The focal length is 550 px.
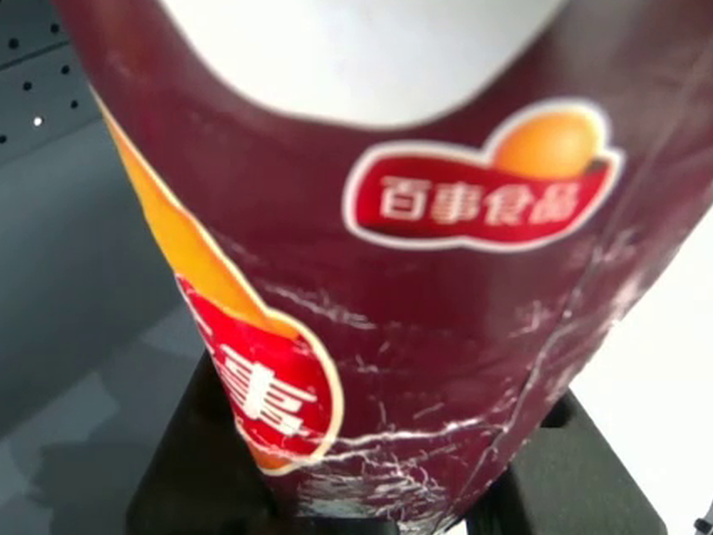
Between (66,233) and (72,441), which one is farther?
(66,233)

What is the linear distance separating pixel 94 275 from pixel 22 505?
0.380ft

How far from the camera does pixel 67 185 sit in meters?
0.314

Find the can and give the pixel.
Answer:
(418, 265)

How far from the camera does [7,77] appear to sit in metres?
0.293

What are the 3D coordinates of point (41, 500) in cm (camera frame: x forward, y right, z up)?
(20.5, -12.4, -9.2)

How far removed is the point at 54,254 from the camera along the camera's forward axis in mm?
281

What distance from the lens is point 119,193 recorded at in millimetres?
318

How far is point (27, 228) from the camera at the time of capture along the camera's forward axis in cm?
28.8

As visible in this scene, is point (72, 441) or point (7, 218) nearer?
point (72, 441)

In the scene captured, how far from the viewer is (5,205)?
11.66 inches

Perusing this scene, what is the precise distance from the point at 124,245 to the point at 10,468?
126mm

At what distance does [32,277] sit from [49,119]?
0.114 metres

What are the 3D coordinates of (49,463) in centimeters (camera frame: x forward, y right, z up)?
(21.5, -12.6, -8.1)

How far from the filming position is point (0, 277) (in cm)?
26.5

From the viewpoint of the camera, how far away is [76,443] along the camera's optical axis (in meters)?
0.222
